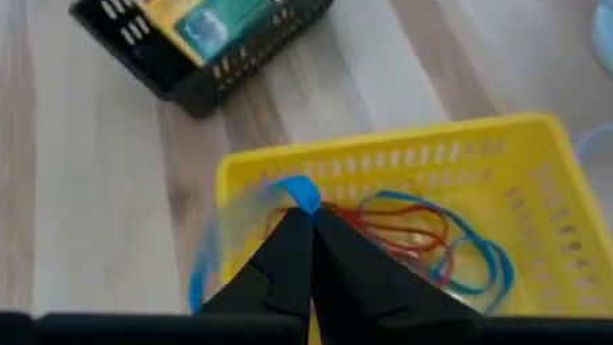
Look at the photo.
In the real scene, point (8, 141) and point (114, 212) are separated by 106 mm, point to point.
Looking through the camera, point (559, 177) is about 197 mm away.
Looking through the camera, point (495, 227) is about 236 mm away.
